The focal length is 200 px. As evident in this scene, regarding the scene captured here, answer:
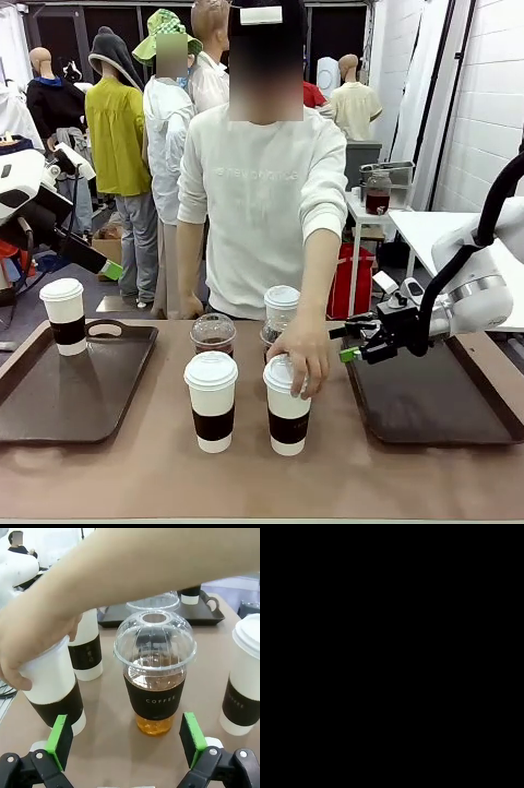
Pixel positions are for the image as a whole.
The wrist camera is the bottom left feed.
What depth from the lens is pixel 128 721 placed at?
302 mm

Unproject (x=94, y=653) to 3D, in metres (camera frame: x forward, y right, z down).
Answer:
(0.357, -0.065, -0.009)

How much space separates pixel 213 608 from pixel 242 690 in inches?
19.01

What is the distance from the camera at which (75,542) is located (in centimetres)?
210.5

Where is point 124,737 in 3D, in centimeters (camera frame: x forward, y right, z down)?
(27.7, -0.8, 11.9)

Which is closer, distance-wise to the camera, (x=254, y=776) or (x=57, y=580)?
(x=254, y=776)

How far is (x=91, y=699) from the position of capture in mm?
348

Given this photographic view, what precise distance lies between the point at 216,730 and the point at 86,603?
262 millimetres

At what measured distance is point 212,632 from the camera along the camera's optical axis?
504 mm

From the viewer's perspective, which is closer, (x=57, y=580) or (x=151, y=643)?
(x=57, y=580)

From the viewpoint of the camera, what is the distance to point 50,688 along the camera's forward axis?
212mm

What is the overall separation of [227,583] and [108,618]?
421.3 cm

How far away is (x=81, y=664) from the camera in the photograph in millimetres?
359

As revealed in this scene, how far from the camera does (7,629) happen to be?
0.151m

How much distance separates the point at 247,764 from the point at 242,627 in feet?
0.529

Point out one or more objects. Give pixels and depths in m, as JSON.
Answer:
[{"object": "desk", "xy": [112, 709], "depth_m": 0.326}, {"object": "lidded paper cup", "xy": [55, 693], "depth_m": 0.220}, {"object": "domed iced coffee", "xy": [155, 675], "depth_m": 0.178}]

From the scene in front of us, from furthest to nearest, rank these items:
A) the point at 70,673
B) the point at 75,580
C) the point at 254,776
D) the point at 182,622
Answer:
the point at 70,673
the point at 182,622
the point at 75,580
the point at 254,776

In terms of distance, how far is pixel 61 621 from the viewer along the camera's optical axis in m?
0.143
